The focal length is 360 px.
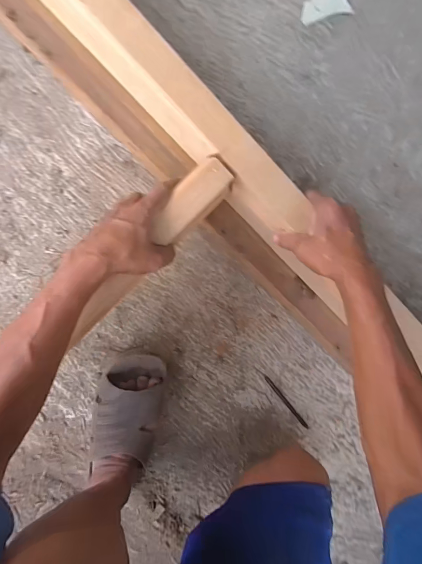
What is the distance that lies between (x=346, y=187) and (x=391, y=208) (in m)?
0.099

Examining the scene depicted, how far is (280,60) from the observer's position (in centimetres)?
61.7

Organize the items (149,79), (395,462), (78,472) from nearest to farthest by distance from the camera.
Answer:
(395,462)
(149,79)
(78,472)

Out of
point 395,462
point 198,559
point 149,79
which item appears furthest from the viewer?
point 198,559

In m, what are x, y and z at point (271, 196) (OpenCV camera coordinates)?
(0.079, -0.111, 0.470)

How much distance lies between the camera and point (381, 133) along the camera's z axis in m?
0.674

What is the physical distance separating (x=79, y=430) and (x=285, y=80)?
0.717 meters

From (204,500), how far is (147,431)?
0.725ft

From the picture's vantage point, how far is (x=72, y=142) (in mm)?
568

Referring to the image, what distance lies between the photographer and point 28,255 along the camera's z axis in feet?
1.908

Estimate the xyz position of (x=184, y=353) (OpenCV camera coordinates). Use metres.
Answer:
(-0.048, 0.127, 0.644)

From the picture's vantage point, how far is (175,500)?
68.6 cm

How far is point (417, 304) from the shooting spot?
2.377 feet

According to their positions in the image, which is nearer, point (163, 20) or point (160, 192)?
point (160, 192)

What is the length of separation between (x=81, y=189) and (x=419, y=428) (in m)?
0.551

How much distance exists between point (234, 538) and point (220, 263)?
0.422m

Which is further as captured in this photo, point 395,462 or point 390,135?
point 390,135

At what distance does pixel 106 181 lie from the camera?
0.578 m

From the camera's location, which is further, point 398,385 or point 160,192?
point 160,192

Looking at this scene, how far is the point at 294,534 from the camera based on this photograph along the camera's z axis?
52.0 centimetres

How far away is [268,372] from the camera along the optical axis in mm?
668

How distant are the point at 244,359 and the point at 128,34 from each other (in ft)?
1.692

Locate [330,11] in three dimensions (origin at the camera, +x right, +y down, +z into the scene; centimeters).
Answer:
(20.5, -46.5, 62.1)
